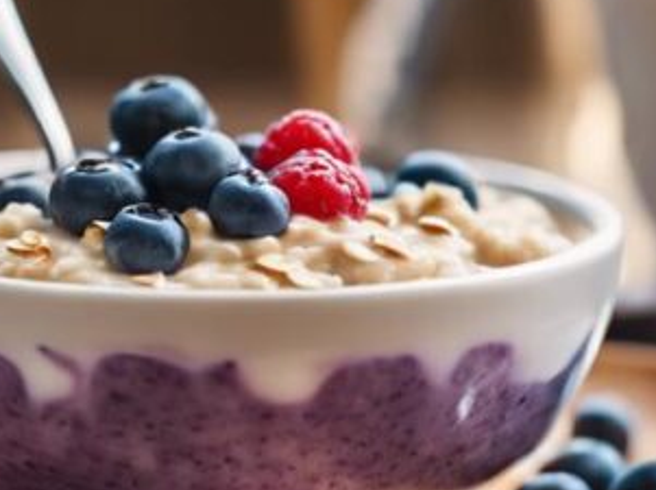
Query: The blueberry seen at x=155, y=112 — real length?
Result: It comes to about 1.5 cm.
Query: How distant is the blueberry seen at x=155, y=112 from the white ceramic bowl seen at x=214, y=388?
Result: Best guess: 6.0 cm.
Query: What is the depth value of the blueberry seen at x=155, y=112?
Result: Looks like 55.5 cm.
